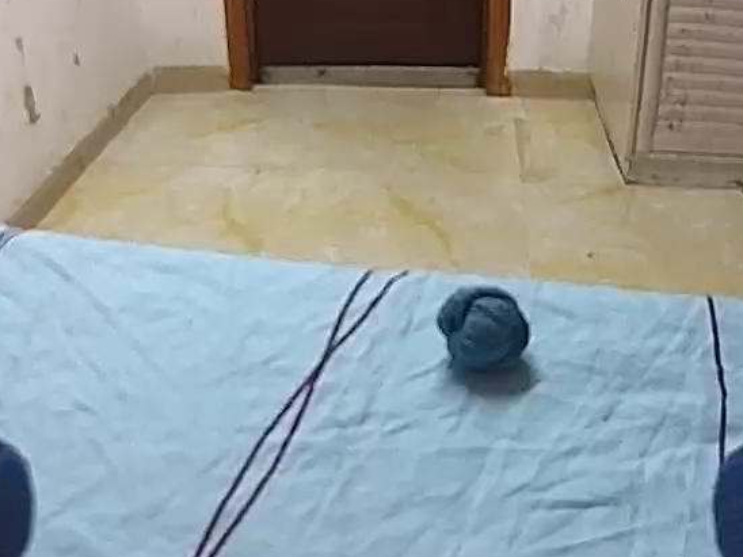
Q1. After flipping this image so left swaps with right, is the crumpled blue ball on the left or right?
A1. left

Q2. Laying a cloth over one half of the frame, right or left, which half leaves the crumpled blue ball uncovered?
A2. left

